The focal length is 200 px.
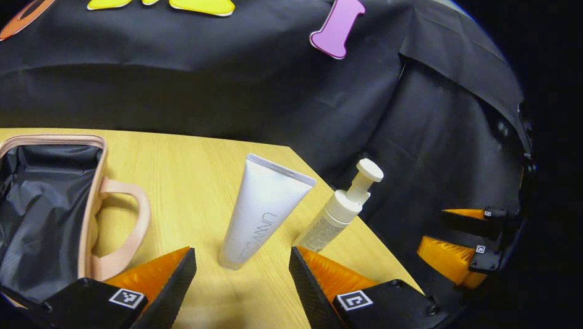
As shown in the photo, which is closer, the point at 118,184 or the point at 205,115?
the point at 118,184

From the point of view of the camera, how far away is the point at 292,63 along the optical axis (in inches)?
17.11

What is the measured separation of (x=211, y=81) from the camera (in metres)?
0.363

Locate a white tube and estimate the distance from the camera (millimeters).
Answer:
[260, 213], 148 millimeters

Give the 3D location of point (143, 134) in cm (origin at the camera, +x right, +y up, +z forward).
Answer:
(-32.1, 7.9, 33.8)

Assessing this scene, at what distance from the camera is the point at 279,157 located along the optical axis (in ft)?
1.790

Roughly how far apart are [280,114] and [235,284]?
45.6 cm

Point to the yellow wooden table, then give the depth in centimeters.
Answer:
[201, 160], 36.8 centimeters

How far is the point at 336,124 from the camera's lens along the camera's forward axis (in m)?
0.638

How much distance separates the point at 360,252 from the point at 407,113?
1.832ft

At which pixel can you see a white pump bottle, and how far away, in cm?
(340, 213), 23.0 cm

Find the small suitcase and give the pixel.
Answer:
(34, 210)

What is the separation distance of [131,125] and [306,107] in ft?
1.520

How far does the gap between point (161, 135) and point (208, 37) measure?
271 millimetres

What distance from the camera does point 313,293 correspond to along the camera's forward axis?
0.082 meters

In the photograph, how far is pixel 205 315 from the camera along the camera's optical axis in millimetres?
139

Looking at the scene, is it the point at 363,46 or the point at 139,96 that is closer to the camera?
the point at 139,96

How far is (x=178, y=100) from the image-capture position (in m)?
0.347

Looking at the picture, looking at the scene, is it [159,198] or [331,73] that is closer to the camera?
[159,198]

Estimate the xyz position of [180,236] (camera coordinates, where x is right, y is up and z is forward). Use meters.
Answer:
(-0.141, -0.109, 0.210)

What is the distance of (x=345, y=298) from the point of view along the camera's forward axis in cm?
6.6
